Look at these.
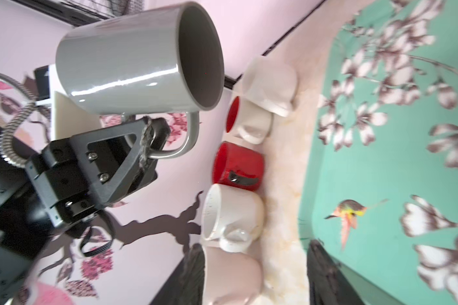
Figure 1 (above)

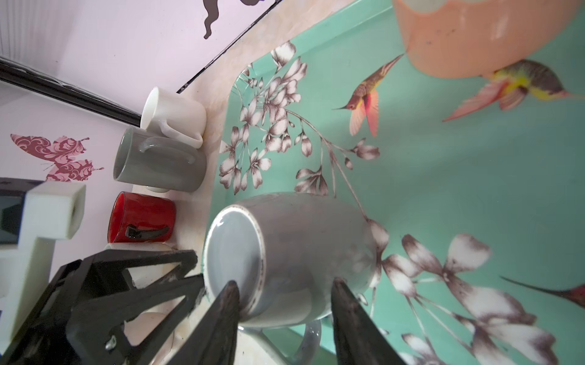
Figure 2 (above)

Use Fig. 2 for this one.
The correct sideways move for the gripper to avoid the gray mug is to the right.
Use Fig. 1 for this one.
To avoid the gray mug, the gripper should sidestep right.
